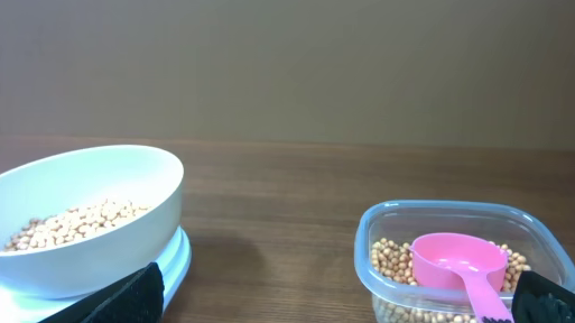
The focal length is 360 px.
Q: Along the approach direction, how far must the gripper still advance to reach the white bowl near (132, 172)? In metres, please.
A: 0.26 metres
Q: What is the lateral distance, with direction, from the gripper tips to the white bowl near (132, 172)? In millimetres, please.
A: 219 millimetres left
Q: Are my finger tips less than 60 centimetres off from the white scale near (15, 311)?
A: yep
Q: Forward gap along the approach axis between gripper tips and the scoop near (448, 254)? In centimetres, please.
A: 18 centimetres
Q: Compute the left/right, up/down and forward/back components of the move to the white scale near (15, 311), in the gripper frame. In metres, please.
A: 0.25 metres left, then 0.15 metres down, then 0.13 metres forward
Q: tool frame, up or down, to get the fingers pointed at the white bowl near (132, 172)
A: down
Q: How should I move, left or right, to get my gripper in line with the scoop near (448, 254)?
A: right
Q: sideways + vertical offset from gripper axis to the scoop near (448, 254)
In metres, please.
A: 0.10 metres right, then 0.14 metres down
